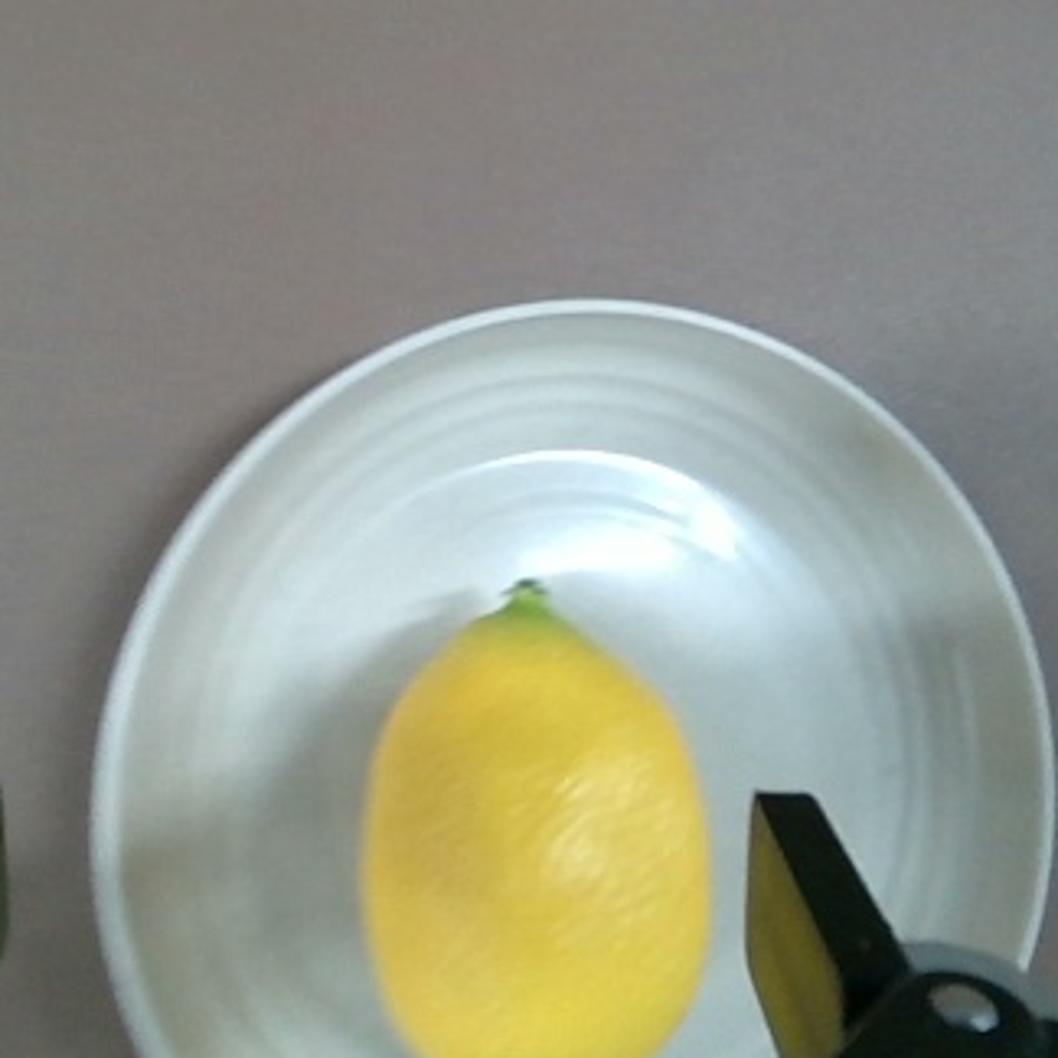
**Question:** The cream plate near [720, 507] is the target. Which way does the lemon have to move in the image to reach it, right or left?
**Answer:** right

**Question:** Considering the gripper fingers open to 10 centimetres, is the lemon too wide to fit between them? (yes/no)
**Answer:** no

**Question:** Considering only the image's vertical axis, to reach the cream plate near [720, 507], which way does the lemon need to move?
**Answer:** up

